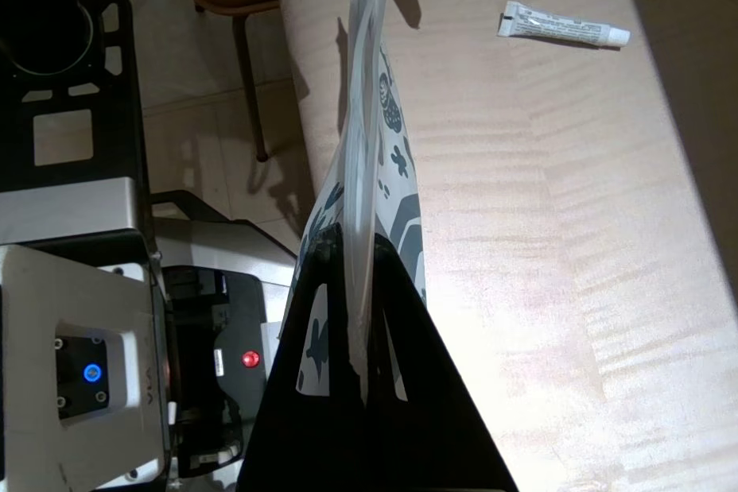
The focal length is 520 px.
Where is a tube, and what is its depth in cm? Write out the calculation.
Position in the image: (561, 32)
Edge pixels: (500, 18), (630, 33)
Size in the image = sqrt((630 - 500)**2 + (33 - 18)**2) = 131 px
True size ~ 7.6 cm
Distance from the camera = focal length * true size / size in the image = 520 * 7.6 / 131 = 30.2 cm
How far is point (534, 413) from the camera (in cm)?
28.0
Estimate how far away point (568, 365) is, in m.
0.283
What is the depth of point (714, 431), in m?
0.272
